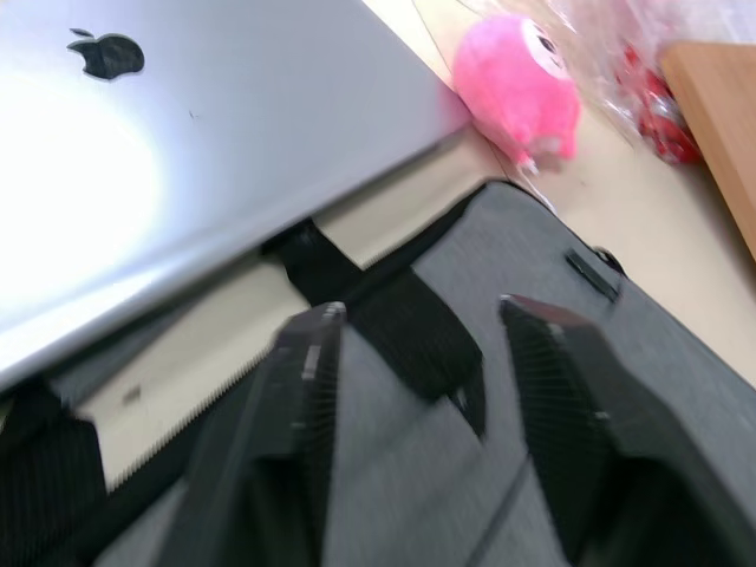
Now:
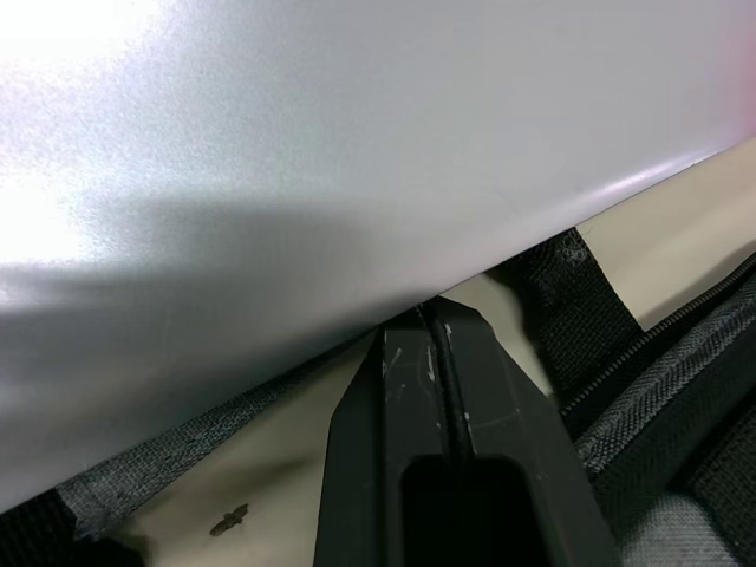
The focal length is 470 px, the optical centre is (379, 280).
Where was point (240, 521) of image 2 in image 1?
[138, 394]
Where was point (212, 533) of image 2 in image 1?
[123, 400]
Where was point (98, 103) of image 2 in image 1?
[25, 199]
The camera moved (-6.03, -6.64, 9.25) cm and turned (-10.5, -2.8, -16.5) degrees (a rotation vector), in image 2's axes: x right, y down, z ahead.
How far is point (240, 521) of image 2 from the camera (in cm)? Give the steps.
In image 1: (138, 394)
Lens distortion: small
With the camera's turn undone = (138, 394) rotated by (10.5, 2.8, 16.5) degrees = (160, 239)
Shift in y = 239 − 521 = -282 px
Pixels from centre = 239 − 280 = -41 px
Depth = (focal length × move down − pixels from centre × move ahead) / shift = (470 × (-6.64) − (-41) × 9.25) / (-282) = (-3120.8 − (-379.25)) / (-282) = -2741.55 / (-282) = 9.7 cm
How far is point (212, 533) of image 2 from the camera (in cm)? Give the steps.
In image 1: (123, 400)
Lens distortion: small
With the camera's turn undone = (123, 400) rotated by (10.5, 2.8, 16.5) degrees = (145, 240)
Shift in y = 240 − 533 = -293 px
Pixels from centre = 240 − 280 = -40 px
Depth = (focal length × move down − pixels from centre × move ahead) / shift = (470 × (-6.64) − (-40) × 9.25) / (-293) = (-3120.8 − (-370)) / (-293) = -2750.8 / (-293) = 9.4 cm
